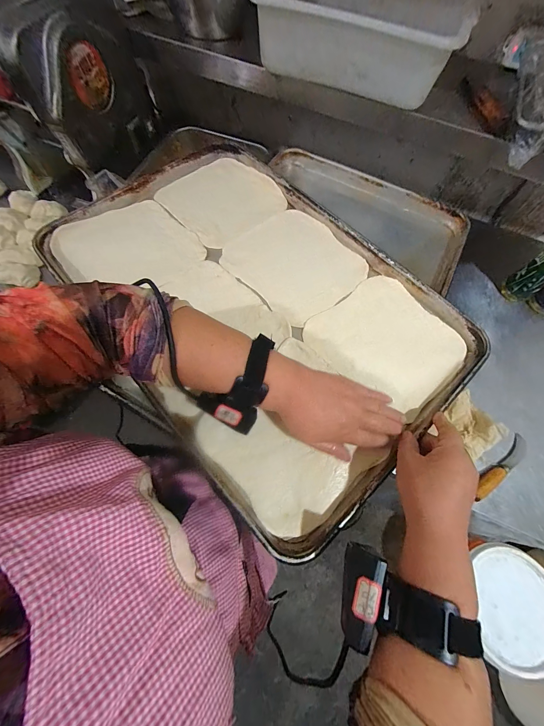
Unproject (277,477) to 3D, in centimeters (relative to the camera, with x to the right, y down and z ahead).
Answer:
(0.7, 13.6, 33.5)

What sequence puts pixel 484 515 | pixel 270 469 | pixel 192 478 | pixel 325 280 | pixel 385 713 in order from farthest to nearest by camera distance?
1. pixel 484 515
2. pixel 325 280
3. pixel 192 478
4. pixel 270 469
5. pixel 385 713

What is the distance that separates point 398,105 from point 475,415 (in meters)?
0.606

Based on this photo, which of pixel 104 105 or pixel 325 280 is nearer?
pixel 325 280

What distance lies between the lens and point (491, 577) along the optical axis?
2.838 feet

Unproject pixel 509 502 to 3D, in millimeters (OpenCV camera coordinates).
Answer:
(445, 263, 528)

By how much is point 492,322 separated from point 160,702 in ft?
2.851

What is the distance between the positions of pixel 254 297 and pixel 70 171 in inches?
32.57

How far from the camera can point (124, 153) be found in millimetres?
629

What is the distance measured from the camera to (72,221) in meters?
0.456

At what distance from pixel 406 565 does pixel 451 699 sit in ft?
0.237

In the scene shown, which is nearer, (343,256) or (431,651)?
(431,651)

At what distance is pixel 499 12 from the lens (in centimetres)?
56.1

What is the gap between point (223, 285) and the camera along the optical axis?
1.439ft

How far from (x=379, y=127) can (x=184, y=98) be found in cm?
58.3

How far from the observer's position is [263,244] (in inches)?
18.36

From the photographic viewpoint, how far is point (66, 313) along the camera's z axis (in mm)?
227

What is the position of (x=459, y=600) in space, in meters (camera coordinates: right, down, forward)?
(0.142, 0.180, 0.213)

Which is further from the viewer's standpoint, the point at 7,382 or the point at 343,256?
the point at 343,256

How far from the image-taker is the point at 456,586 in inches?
8.61

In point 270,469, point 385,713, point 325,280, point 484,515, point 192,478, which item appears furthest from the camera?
point 484,515

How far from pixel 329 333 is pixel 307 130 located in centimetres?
80.8

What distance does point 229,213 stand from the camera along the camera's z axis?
502 millimetres
